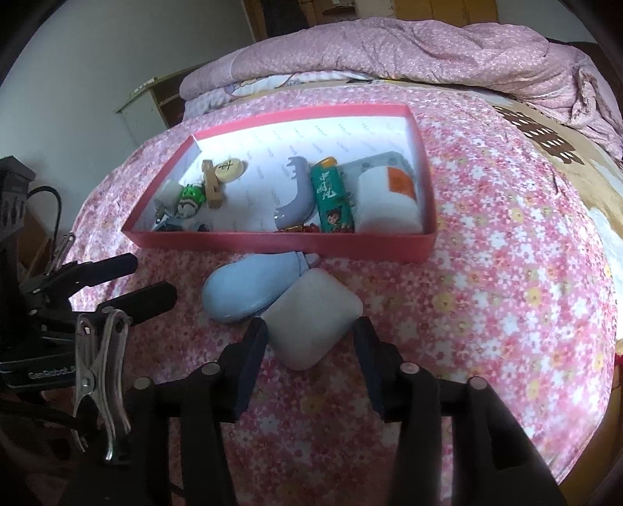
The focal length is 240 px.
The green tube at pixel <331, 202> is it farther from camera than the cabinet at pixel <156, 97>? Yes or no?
No

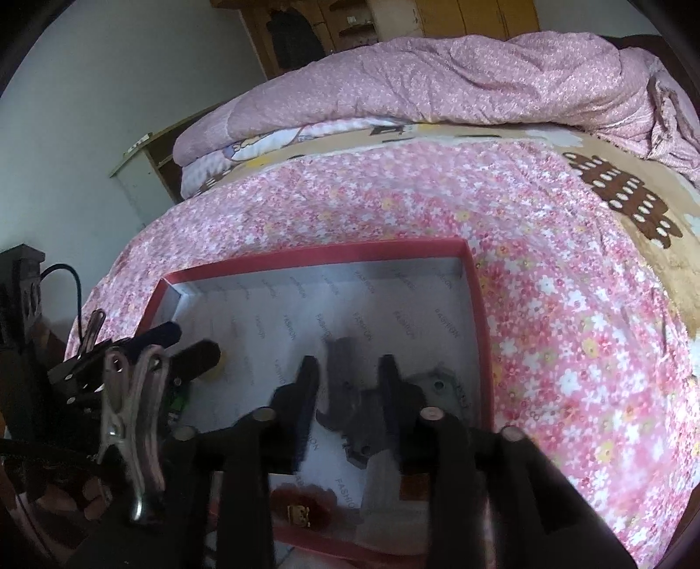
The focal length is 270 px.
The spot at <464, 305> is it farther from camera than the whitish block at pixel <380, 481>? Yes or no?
Yes

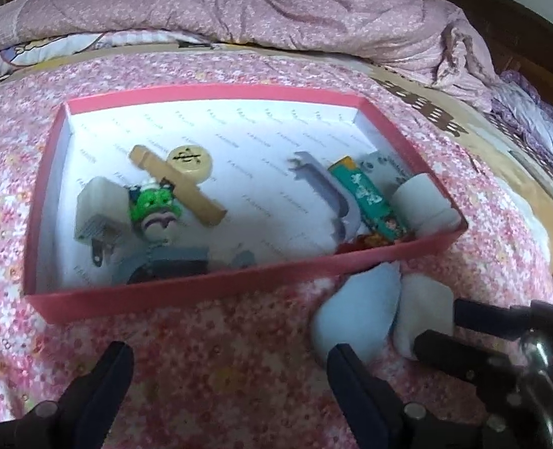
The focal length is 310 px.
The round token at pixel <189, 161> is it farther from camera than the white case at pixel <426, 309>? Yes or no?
Yes

